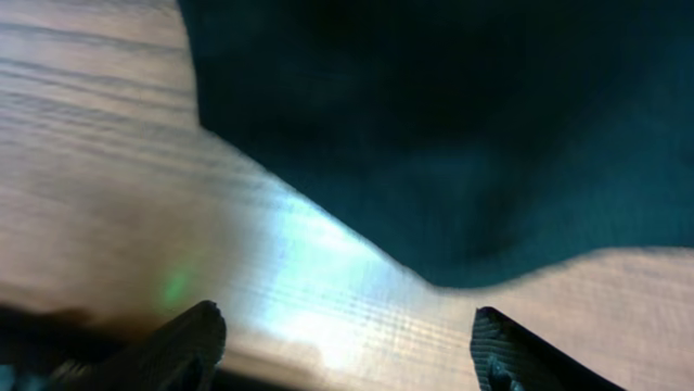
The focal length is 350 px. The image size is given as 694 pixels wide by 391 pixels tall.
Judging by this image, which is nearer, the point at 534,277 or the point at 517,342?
the point at 517,342

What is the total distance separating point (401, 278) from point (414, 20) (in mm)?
98

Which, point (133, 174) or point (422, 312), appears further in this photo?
point (422, 312)

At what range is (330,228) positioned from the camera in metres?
0.137

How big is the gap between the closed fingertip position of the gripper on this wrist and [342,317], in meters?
0.073

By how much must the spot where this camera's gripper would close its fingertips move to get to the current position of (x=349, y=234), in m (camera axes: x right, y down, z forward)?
(0.001, -0.019, 0.042)

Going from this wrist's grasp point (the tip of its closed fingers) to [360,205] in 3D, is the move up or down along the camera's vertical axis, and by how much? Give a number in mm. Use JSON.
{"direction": "up", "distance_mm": 30}

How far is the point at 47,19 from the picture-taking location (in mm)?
104

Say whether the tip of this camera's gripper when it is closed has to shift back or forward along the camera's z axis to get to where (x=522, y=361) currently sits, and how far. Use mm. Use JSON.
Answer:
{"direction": "back", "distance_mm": 21}

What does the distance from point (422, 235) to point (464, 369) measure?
8.9cm

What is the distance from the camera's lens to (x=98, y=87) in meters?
0.115

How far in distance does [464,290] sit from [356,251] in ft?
0.163

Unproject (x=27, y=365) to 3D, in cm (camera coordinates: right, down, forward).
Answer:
(-14.9, 7.8, 16.2)

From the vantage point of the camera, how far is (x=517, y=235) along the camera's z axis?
0.434ft

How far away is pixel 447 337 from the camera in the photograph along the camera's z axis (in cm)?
16.5

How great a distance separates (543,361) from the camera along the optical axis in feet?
0.220

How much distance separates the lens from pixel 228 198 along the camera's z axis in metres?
0.134

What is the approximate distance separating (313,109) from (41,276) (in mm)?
162

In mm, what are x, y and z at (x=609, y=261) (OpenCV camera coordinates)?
(101, 25, 134)

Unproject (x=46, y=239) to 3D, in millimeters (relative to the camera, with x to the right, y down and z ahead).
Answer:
(-135, 19, 155)

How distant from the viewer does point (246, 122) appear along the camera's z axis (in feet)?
0.382

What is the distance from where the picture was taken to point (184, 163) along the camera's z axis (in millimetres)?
127

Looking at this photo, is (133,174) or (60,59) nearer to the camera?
(60,59)

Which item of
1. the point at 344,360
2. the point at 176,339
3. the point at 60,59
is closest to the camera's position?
the point at 176,339

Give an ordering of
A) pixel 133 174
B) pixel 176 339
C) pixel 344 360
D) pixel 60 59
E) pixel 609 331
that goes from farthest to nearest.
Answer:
1. pixel 344 360
2. pixel 609 331
3. pixel 133 174
4. pixel 60 59
5. pixel 176 339

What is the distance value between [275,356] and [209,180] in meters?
0.106
